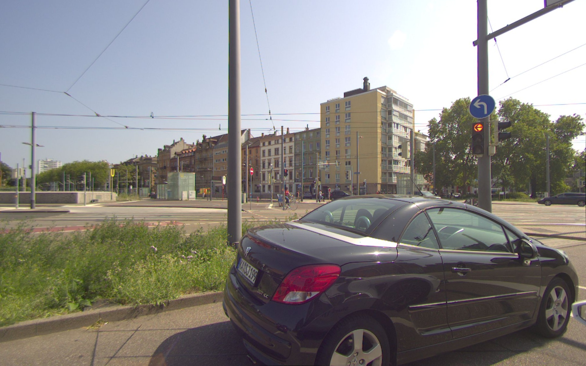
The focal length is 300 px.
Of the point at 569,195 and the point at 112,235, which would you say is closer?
the point at 112,235

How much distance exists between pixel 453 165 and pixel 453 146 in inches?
192

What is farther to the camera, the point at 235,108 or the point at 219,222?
the point at 219,222

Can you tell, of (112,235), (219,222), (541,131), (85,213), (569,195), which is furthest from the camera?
(541,131)

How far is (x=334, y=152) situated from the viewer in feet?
238

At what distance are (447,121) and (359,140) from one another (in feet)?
58.9

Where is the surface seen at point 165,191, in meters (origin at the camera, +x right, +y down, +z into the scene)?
(-20.67, 1.01, 47.97)

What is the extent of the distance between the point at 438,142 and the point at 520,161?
15.7 meters

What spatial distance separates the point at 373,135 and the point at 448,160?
16100mm

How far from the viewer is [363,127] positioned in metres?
66.8

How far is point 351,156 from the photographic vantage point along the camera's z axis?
69144 millimetres

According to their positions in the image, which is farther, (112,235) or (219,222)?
(219,222)

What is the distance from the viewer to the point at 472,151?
7863 millimetres

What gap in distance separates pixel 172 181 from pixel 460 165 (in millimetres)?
53832

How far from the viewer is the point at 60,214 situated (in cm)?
1737

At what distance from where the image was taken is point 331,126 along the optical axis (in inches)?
2870

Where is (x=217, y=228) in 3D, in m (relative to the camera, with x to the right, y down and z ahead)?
(-2.01, 1.09, 7.75)

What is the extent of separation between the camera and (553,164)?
58397mm

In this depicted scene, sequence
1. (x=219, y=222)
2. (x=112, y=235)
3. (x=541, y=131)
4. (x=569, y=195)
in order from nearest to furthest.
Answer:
(x=112, y=235), (x=219, y=222), (x=569, y=195), (x=541, y=131)

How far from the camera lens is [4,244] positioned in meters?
4.42

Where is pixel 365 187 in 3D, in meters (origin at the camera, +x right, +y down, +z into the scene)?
(15.64, 0.54, 66.55)

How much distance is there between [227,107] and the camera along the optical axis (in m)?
5.95

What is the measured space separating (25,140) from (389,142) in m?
61.6
